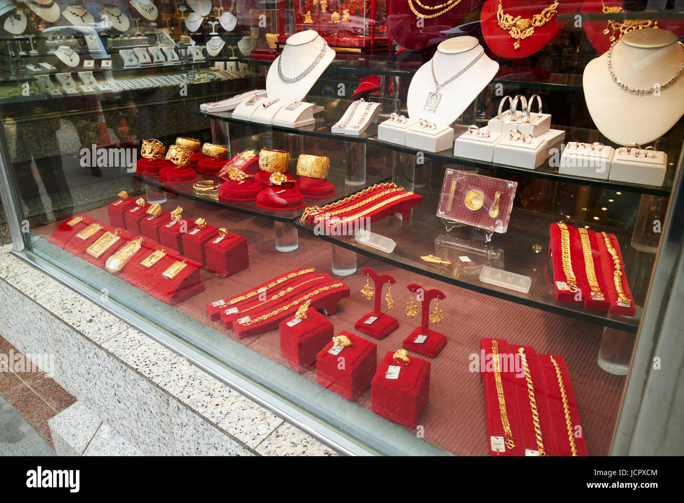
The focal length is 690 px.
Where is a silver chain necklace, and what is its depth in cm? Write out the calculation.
Location: (438, 86)
Edges: (423, 109), (480, 47)
Apparent size = sqrt((480 - 423)**2 + (109 - 47)**2) = 84 px
Physical size ~ 14.0 cm
Depth = focal length * physical size / apparent size = 690 * 14.0 / 84 = 115.0 cm
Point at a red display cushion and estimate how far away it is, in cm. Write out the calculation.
Location: (401, 391)
Edges: (392, 421), (410, 356)
Apparent size = sqrt((410 - 392)**2 + (421 - 356)**2) = 67 px
Physical size ~ 8.9 cm
Depth = focal length * physical size / apparent size = 690 * 8.9 / 67 = 91.7 cm
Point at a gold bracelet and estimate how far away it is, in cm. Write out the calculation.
Location: (501, 398)
Edges: (492, 340), (510, 448)
Apparent size = sqrt((510 - 492)**2 + (448 - 340)**2) = 109 px
Physical size ~ 14.2 cm
Depth = focal length * physical size / apparent size = 690 * 14.2 / 109 = 89.9 cm
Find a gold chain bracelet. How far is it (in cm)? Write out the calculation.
Location: (533, 402)
Edges: (522, 348), (542, 454)
Apparent size = sqrt((542 - 522)**2 + (454 - 348)**2) = 108 px
Physical size ~ 13.8 cm
Depth = focal length * physical size / apparent size = 690 * 13.8 / 108 = 88.2 cm
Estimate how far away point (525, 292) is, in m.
0.898
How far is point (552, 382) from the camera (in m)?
0.922
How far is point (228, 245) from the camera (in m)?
1.294
